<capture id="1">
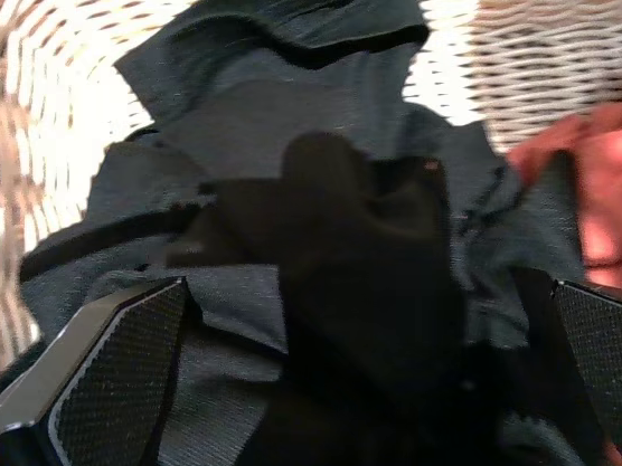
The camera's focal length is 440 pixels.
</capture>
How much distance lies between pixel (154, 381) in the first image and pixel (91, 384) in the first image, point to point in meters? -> 0.022m.
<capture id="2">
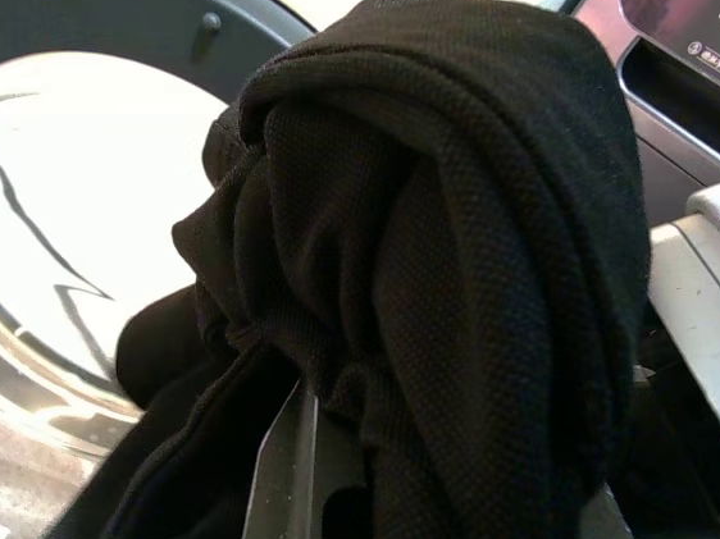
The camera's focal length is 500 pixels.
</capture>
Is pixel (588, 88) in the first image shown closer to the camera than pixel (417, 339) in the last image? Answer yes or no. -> No.
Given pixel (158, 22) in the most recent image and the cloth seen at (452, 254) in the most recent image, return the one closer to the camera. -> The cloth seen at (452, 254) in the most recent image.
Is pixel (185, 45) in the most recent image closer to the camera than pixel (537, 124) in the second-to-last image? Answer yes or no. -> No.
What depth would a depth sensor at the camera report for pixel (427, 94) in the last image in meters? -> 0.071m.
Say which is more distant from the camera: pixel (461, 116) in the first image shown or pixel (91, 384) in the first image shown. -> Pixel (461, 116) in the first image shown.
